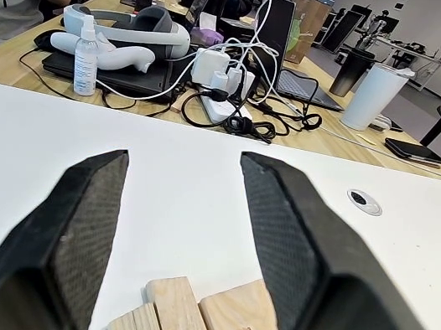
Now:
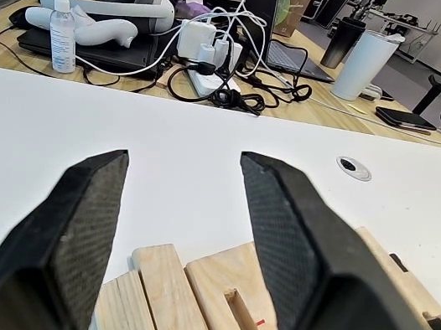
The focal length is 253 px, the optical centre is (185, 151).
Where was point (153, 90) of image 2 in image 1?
[167, 115]
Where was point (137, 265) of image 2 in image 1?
[151, 298]
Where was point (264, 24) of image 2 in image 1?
[276, 54]
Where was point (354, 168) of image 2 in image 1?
[364, 202]
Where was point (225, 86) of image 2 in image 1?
[237, 113]
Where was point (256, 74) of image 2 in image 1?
[267, 100]
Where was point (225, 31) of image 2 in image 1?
[239, 60]
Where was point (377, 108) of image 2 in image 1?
[387, 139]
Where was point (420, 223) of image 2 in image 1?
[431, 262]
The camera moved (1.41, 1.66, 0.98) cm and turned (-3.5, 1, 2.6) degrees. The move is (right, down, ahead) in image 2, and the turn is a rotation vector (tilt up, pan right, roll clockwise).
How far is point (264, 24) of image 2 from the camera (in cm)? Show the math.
Match in image 1: (276, 54)
Lens distortion: small
With the camera's turn undone = (276, 54) rotated by (3.5, -1, -2.6) degrees = (268, 32)
Shift in y = 32 - 24 = 8 px, too small to triangulate
Depth by eye: about 62.2 cm
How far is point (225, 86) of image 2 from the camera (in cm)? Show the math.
Match in image 1: (237, 113)
Lens distortion: small
With the camera's turn undone = (237, 113) rotated by (3.5, -1, -2.6) degrees = (231, 95)
Shift in y = 95 - 86 = 9 px, too small to triangulate
Depth by eye: about 51.9 cm
